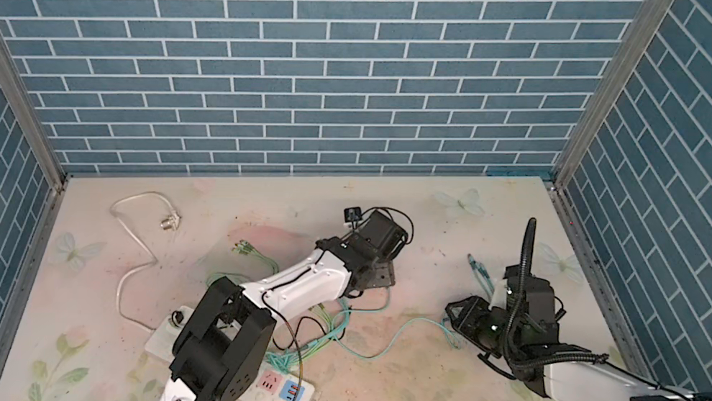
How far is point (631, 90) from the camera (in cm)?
104.5
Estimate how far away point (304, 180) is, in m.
1.245
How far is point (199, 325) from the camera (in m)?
0.635
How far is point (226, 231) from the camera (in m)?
1.133
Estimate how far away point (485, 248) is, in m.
1.122
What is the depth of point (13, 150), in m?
1.114
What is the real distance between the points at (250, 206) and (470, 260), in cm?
48.4
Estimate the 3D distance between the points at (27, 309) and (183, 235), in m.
0.330
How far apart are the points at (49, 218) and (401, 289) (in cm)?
81.2
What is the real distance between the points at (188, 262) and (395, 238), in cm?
45.4
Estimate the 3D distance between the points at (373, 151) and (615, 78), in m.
0.502
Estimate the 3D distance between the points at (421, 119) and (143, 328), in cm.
72.1
